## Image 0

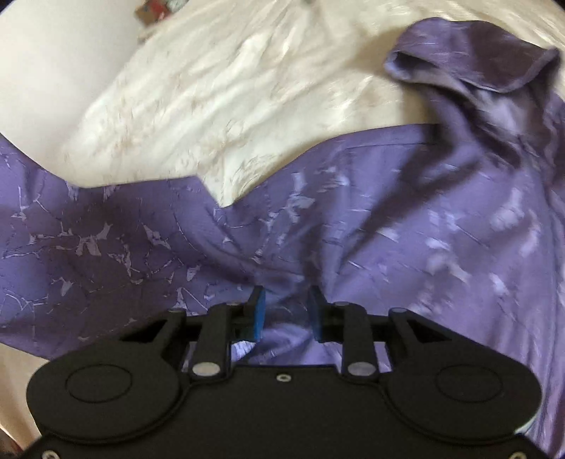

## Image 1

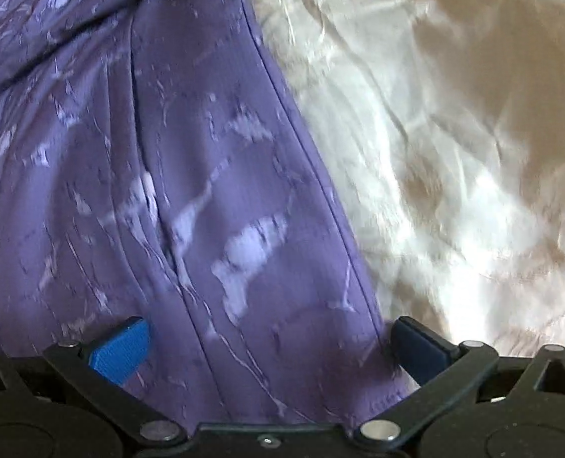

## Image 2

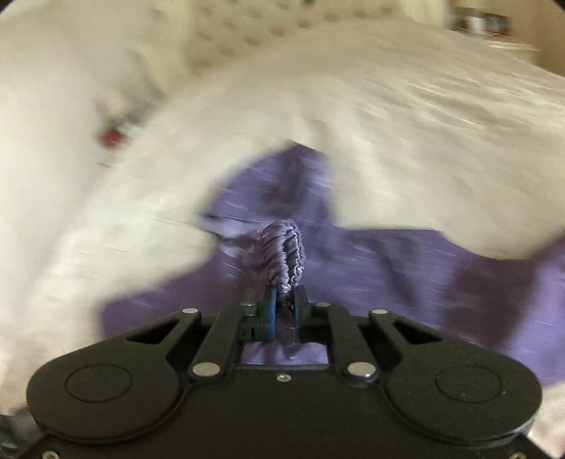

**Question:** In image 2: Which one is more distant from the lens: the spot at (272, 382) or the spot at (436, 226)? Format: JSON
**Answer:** {"estimate": "spot at (436, 226)"}

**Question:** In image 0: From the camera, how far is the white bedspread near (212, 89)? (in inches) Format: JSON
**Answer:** {"estimate_in": 11.7}

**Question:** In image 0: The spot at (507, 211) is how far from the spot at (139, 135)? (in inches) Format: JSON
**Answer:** {"estimate_in": 16.2}

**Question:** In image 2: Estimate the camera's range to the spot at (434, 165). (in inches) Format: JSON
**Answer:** {"estimate_in": 13.6}

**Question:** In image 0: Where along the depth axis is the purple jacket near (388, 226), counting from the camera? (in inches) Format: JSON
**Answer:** {"estimate_in": 6.0}

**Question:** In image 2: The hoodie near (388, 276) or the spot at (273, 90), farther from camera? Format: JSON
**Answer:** {"estimate": "spot at (273, 90)"}

